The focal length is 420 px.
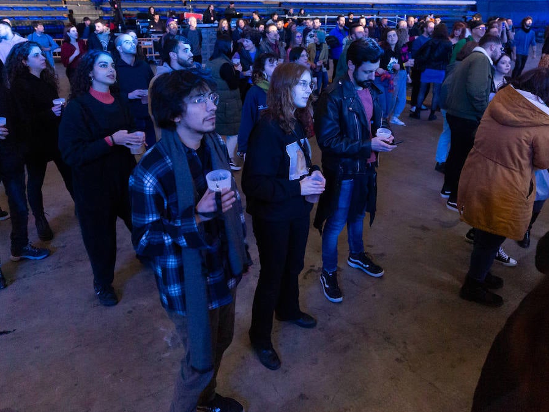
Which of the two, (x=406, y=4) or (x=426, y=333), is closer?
(x=426, y=333)

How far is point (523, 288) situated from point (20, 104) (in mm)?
4395

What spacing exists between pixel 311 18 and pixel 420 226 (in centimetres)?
1388

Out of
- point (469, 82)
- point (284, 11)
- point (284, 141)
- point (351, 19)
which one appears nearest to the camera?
point (284, 141)

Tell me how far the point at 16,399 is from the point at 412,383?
7.80ft

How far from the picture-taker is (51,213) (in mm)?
4753

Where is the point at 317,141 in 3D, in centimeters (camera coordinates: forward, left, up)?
(296, -30, 45)

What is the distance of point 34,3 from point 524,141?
22.4 m

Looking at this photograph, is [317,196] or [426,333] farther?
[426,333]

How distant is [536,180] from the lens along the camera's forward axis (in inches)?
127

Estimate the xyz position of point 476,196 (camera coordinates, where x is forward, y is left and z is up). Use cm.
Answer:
(292, -138, 7)

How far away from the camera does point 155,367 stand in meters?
2.72

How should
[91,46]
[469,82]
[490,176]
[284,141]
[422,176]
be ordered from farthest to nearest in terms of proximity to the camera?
1. [91,46]
2. [422,176]
3. [469,82]
4. [490,176]
5. [284,141]

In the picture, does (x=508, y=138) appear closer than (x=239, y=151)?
Yes

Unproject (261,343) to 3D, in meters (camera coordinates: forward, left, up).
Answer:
(2.71, 0.08, -0.88)

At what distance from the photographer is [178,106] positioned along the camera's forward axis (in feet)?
5.64

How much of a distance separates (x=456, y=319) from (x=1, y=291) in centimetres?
361

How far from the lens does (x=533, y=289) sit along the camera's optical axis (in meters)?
0.81

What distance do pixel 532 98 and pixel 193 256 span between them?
2281 millimetres

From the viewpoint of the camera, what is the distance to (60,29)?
56.4ft

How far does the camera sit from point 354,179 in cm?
308

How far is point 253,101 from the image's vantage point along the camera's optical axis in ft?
15.0

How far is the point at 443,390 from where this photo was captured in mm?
2565
